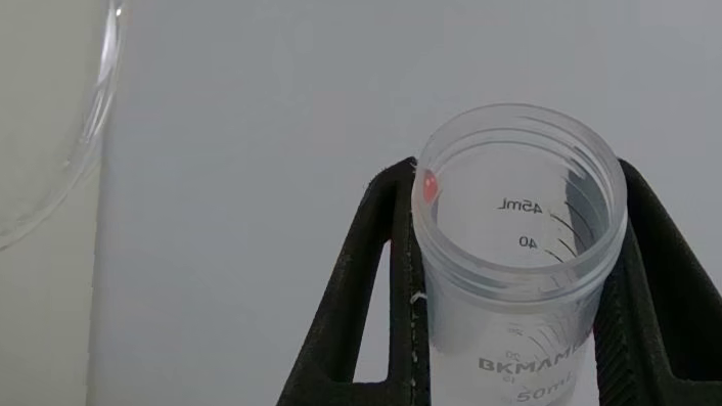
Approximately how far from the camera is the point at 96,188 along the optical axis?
0.354m

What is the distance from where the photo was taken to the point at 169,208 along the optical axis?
0.363 meters

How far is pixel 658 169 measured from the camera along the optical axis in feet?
1.087

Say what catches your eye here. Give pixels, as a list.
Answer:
- tube (517, 260)

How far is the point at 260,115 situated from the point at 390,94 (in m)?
0.068

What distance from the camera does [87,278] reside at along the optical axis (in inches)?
13.84

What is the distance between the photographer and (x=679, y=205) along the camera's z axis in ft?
1.088

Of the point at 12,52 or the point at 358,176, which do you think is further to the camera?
the point at 358,176

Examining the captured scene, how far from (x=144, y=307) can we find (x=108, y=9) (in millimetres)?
152

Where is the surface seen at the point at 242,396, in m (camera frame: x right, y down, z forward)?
(-0.062, 0.103, 0.367)

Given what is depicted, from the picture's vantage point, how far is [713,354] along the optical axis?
11.1 cm

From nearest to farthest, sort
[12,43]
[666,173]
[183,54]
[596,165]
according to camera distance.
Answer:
1. [596,165]
2. [12,43]
3. [666,173]
4. [183,54]

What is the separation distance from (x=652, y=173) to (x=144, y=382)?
29.1cm

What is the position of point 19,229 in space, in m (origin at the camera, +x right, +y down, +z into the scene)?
(-0.137, 0.011, 0.289)

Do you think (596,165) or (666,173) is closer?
(596,165)

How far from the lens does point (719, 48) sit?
12.75 inches

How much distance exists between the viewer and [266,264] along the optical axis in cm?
35.9

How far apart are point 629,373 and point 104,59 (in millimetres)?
310
